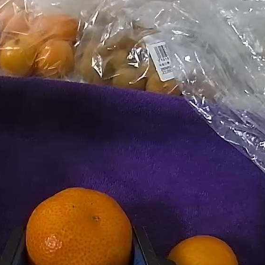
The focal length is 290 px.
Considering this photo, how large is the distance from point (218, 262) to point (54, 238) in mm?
67

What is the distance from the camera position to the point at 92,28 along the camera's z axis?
23.3cm

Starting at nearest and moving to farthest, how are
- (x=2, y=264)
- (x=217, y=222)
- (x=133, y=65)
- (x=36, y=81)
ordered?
(x=2, y=264) < (x=217, y=222) < (x=36, y=81) < (x=133, y=65)

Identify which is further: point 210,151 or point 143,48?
point 143,48

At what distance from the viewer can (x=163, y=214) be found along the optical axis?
150mm

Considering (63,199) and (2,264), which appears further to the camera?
(63,199)

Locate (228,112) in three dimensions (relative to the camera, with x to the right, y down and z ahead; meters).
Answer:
(0.056, -0.012, 0.161)

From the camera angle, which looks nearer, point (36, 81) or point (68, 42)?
point (36, 81)

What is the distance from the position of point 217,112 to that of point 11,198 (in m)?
0.127

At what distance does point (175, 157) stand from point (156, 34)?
0.090m

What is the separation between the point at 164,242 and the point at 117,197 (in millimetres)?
37

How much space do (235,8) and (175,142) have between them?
0.339 ft

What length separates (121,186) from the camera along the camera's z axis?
0.161 meters

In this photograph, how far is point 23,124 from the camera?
0.182 metres

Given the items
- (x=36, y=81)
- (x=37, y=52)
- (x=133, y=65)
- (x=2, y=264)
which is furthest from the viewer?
(x=37, y=52)

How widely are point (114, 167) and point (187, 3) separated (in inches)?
4.83

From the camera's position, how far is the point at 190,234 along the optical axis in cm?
14.2

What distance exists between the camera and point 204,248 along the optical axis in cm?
11.3

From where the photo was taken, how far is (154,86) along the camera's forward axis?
0.205m

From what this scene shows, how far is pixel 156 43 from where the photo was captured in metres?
0.204

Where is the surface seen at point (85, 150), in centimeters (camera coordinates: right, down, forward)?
(-2.9, 1.1, 17.6)

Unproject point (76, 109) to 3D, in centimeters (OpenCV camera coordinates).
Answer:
(-3.4, -1.4, 17.6)

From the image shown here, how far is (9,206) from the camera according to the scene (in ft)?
0.484
